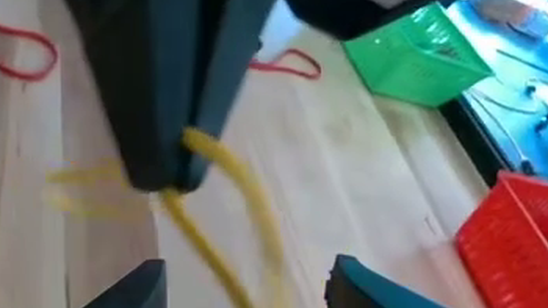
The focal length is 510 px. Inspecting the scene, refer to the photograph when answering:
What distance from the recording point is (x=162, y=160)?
0.301 ft

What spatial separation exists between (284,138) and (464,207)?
16.4cm

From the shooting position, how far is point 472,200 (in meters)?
0.426

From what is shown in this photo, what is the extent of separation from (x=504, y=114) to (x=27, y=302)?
11.479ft

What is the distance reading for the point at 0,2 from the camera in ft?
0.923

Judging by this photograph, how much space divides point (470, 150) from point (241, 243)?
0.970 feet

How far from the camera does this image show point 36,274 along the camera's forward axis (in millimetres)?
186

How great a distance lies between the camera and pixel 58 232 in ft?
0.671

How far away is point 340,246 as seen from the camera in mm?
300

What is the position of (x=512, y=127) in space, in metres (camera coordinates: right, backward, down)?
(1.409, -3.264, -0.149)

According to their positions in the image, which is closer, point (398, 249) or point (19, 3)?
point (19, 3)

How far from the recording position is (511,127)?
10.661 feet

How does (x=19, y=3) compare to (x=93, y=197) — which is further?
(x=19, y=3)

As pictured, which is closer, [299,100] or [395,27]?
[299,100]

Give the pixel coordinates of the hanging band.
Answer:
(235, 208)

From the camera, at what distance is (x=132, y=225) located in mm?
228

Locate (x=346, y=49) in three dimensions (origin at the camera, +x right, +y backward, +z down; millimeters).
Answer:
(64, -487, -95)

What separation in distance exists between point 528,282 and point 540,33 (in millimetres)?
4873
